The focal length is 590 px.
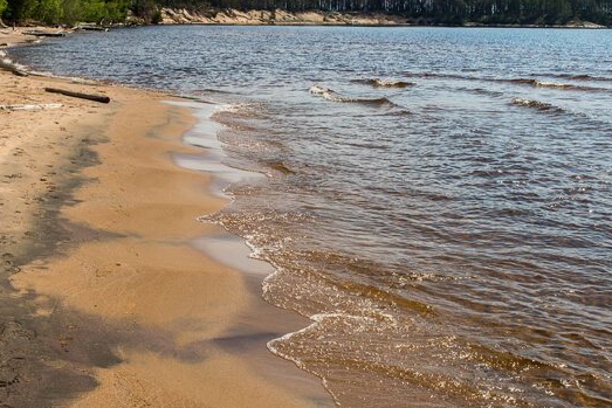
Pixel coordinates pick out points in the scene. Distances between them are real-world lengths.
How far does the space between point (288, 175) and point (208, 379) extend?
8.57 metres

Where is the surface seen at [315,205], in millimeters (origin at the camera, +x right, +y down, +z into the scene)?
(189, 14, 11415)

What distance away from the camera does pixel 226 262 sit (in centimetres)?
838

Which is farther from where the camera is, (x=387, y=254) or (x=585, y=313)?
(x=387, y=254)

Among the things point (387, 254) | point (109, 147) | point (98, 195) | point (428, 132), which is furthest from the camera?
point (428, 132)

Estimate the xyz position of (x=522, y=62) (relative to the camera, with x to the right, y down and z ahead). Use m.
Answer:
(20.91, -13.68, 55.71)

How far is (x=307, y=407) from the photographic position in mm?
5156

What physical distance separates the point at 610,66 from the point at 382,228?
164ft

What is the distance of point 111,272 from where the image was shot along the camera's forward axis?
24.5 feet

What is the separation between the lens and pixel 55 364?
532 cm

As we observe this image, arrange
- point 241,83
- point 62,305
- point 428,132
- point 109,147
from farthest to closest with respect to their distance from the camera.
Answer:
1. point 241,83
2. point 428,132
3. point 109,147
4. point 62,305

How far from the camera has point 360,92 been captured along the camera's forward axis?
3118cm

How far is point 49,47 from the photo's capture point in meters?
52.5

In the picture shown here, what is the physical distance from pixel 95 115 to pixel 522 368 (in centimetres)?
1626

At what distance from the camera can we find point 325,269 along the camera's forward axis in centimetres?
830

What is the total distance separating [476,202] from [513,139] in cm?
752

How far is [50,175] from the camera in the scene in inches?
441

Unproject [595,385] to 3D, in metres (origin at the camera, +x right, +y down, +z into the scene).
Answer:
(2.77, 1.73, 5.64)

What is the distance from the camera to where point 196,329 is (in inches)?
253

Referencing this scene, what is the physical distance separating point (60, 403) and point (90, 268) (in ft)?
9.68

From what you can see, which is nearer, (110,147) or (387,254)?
(387,254)

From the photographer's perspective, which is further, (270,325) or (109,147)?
(109,147)

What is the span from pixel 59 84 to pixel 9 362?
2352cm
